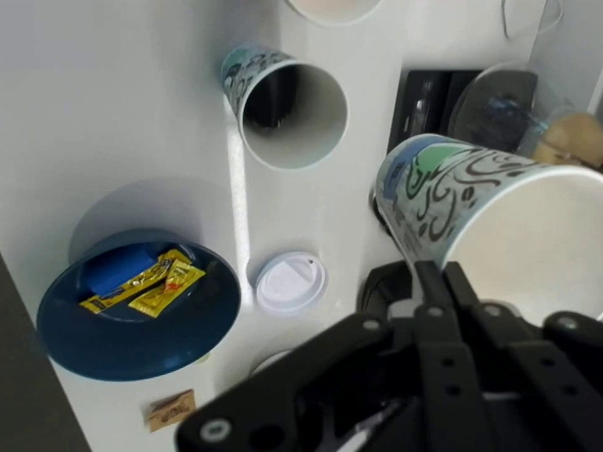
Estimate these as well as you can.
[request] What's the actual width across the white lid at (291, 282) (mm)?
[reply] 92
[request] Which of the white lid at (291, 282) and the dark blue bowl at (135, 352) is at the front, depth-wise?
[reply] dark blue bowl
